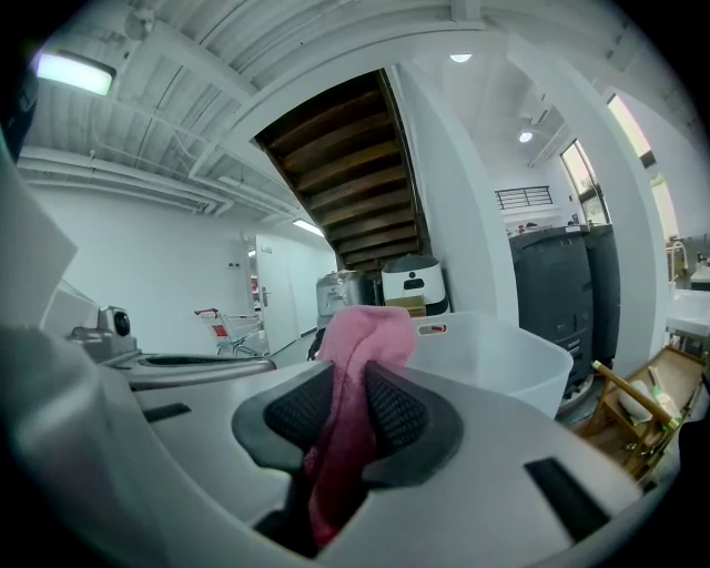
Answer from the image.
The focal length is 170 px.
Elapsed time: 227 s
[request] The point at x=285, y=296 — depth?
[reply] approx. 3.08 m
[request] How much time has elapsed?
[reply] 227 seconds
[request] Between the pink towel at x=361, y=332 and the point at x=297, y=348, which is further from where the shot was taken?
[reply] the point at x=297, y=348
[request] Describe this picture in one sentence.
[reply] A gripper holds a pink cloth beside a translucent white tub in a white-walled room with a staircase overhead, large dark bins and a shopping cart in the background.
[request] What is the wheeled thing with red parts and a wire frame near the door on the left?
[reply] A shopping cart
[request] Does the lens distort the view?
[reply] Yes, it is a wide fisheye view with curved lines and dark corners.
